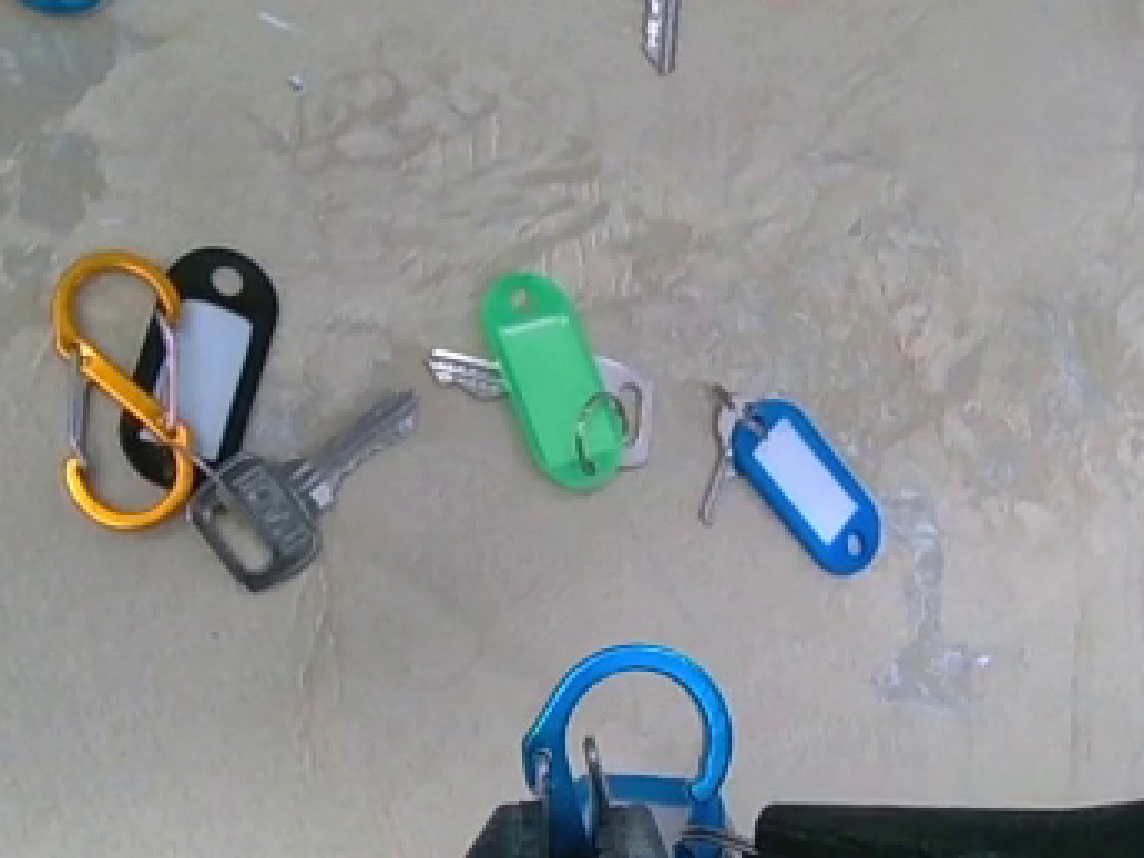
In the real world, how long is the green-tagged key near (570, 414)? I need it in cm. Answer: 4.9
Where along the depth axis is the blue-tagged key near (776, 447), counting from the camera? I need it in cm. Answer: 30.6
